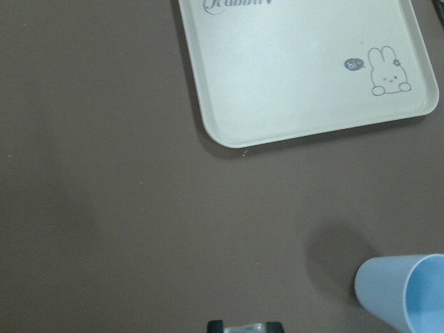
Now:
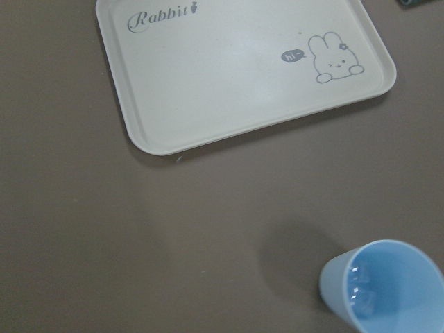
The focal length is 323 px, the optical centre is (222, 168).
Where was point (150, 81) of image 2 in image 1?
[221, 68]
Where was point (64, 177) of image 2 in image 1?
[134, 157]
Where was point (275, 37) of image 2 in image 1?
[339, 42]
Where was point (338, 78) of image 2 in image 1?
[390, 93]
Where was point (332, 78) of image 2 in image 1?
[385, 91]
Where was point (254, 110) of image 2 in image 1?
[316, 113]
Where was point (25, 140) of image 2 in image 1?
[92, 112]
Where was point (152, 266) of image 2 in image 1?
[217, 252]
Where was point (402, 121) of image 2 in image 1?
[435, 142]
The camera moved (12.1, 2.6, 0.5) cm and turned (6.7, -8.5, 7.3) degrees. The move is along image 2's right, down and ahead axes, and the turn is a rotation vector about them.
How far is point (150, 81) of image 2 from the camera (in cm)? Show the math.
Same point in image 1: (221, 68)
Lens distortion: small
Corrected for the turn = (221, 68) rotated by (-6.7, 8.5, -7.3) degrees = (258, 105)
Shift in x = 258 - 150 = 108 px
Pixels from centre = 258 - 222 = 36 px
Depth = (focal length × move right - pixels from centre × move ahead) / shift = (323 × 12.1 - 36 × 0.5) / 108 = (3908.3 - 18) / 108 = 3890.3 / 108 = 36.0 cm
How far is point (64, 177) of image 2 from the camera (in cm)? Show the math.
Same point in image 1: (134, 157)
Lens distortion: small
Corrected for the turn = (134, 157) rotated by (-6.7, 8.5, -7.3) degrees = (185, 203)
Shift in x = 185 - 64 = 121 px
Pixels from centre = 185 - 222 = -37 px
Depth = (focal length × move right - pixels from centre × move ahead) / shift = (323 × 12.1 - (-37) × 0.5) / 121 = (3908.3 - (-18.5)) / 121 = 3926.8 / 121 = 32.5 cm
